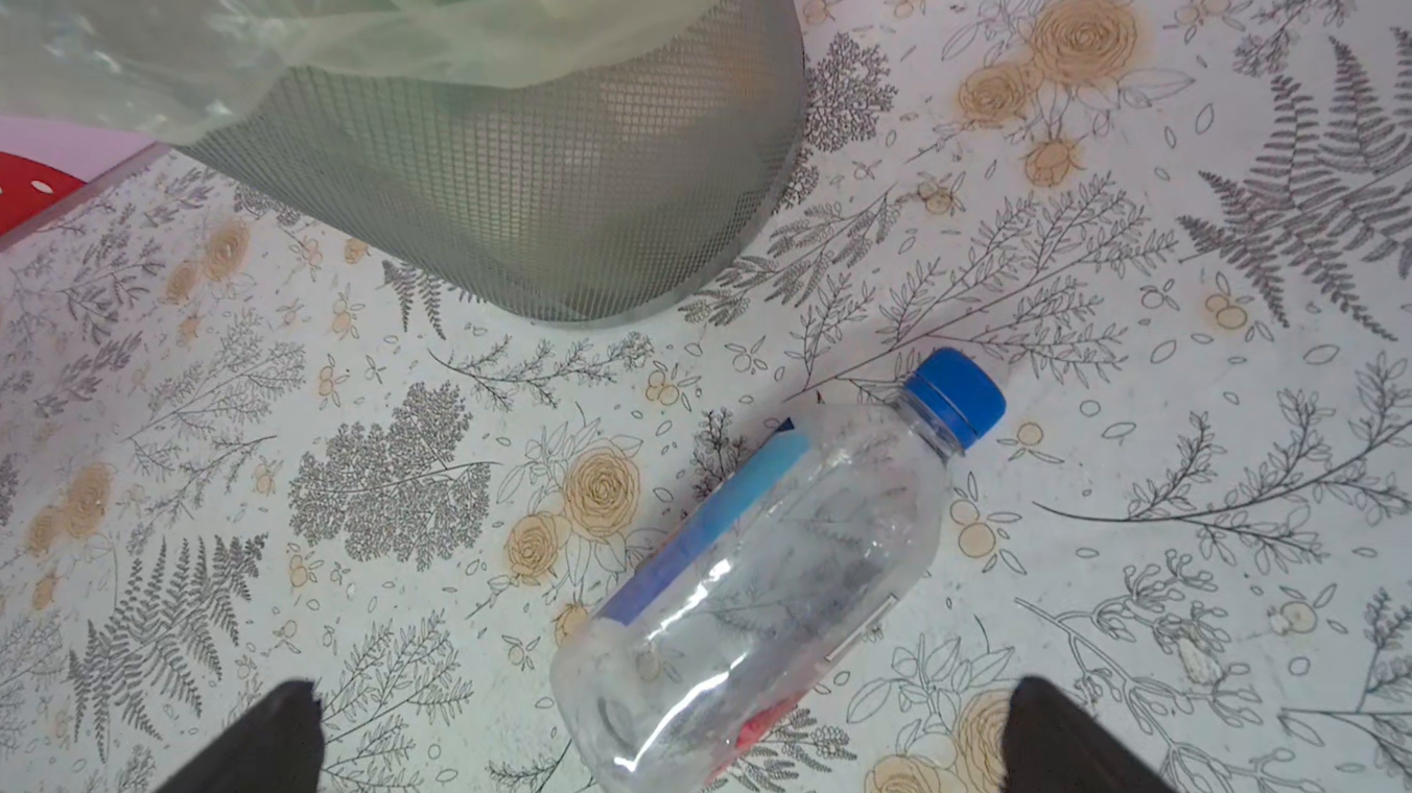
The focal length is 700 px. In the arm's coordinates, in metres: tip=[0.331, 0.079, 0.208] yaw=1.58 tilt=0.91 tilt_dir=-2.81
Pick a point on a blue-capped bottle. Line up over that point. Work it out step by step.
Blue-capped bottle: at (810, 541)
Where the gripper would land: (857, 668)
Offset right in the image ≈ -0.015 m
Offset up in the image ≈ 0.044 m
Image right, in the arm's axes = (cos(yaw), sin(yaw)) = (cos(1.58), sin(1.58)) = (-0.009, 1.000)
Image up, in the arm's axes = (-sin(yaw), cos(yaw)) = (-1.000, -0.009)
Move = offset right × image right + offset up × image up = -0.015 × (-0.009, 1.000) + 0.044 × (-1.000, -0.009) = (-0.044, -0.015) m
New position = tip + move = (0.331, 0.079) + (-0.044, -0.015) = (0.287, 0.064) m
Distance to move = √((-0.044)² + (-0.015)²) = 0.046 m
Already lined up (within 0.02 m)? 0.046 ≥ 0.02, so no
